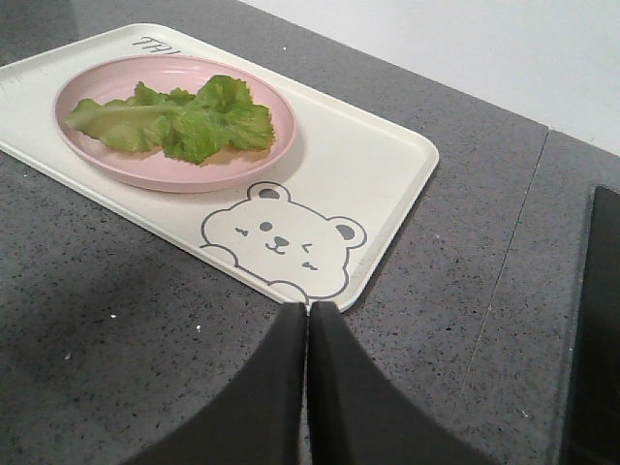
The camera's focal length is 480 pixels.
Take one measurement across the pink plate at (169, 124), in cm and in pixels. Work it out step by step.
True size: about 19.1 cm
Edge pixels: (57, 124), (294, 124)
Apparent size = 294 - 57 = 237 px
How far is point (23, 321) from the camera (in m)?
0.274
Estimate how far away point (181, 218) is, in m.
0.355
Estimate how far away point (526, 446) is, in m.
0.279
